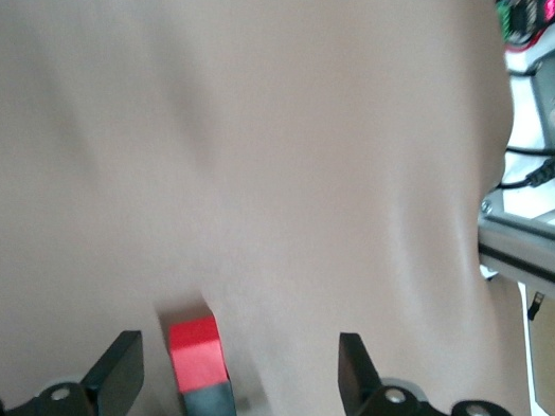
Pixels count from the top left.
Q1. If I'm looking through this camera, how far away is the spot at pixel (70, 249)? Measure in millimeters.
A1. Roughly 270 mm.

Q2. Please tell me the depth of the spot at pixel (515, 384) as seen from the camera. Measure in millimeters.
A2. Roughly 415 mm.

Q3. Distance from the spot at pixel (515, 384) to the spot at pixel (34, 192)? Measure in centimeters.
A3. Roughly 46.5 cm.

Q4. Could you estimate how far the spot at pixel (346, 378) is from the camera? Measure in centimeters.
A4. Roughly 13.7 cm.

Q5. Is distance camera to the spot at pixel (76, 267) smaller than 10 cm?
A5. No.

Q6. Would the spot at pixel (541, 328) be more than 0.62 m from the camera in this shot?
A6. No.

